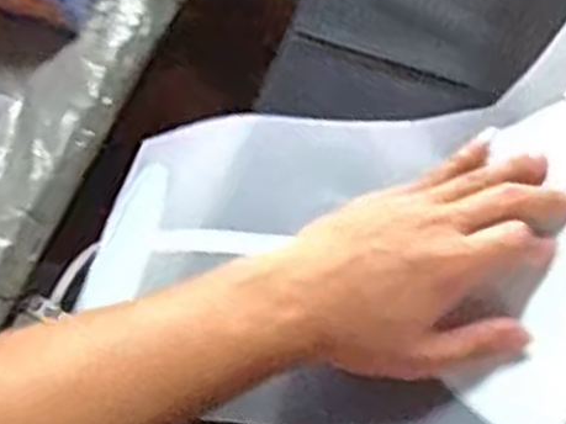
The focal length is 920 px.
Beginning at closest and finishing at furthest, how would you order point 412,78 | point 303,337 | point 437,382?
point 303,337 < point 437,382 < point 412,78

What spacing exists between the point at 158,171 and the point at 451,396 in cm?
22.3

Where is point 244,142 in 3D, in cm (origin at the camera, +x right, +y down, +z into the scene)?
(-1.8, -3.8, 54.4)

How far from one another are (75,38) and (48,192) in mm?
128

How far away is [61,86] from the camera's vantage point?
762mm

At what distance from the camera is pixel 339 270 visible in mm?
440

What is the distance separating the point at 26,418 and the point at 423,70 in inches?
12.26

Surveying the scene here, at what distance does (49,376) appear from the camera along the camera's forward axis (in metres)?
0.372

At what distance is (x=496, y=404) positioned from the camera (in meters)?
0.455

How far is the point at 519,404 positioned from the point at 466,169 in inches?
5.07

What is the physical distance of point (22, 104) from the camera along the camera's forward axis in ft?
2.495

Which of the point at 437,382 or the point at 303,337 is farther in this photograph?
the point at 437,382

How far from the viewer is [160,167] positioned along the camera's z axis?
574 mm

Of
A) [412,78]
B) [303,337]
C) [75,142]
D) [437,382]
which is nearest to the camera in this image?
[303,337]

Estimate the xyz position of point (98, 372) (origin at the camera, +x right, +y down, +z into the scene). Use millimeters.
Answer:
(-69, 63, 377)

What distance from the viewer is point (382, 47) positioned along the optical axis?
1.845 ft

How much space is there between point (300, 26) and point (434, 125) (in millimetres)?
99

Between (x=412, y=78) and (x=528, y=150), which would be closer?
(x=528, y=150)

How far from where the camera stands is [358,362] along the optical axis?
0.441 meters

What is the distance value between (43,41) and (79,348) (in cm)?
45.0

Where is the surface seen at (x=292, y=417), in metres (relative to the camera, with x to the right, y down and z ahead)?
(0.006, 0.104, 0.468)

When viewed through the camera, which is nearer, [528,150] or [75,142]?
[528,150]

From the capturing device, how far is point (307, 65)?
1.824 ft
